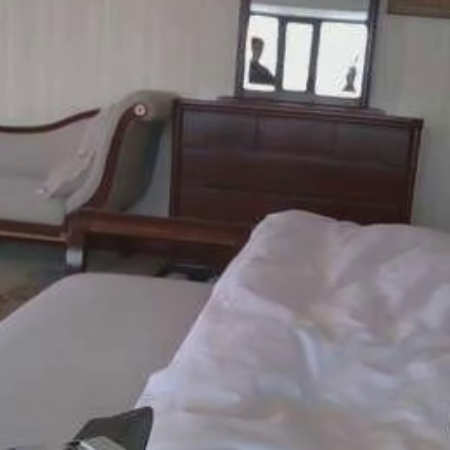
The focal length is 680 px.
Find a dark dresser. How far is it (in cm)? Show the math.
Position in the image: (251, 160)
Edges: (172, 157), (416, 169)
Span in pixels = √((416 - 172)² + (169 - 157)²) = 244 px
Real span ≈ 112.9 cm
Distance = focal length × real span / span in pixels = 680 × 112.9 / 244 = 314.6 cm
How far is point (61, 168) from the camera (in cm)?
319.4
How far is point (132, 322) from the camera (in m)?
1.402
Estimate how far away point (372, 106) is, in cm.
352.5
